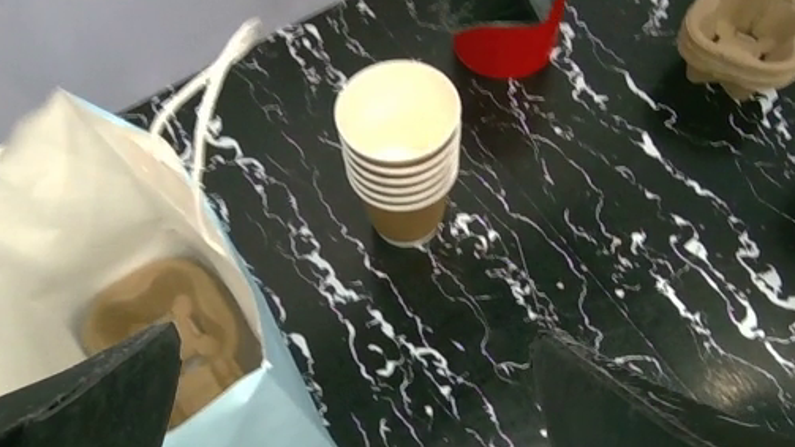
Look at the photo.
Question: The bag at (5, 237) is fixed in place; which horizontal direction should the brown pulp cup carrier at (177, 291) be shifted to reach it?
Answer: Left

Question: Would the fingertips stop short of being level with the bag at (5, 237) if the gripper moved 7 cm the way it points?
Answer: Yes

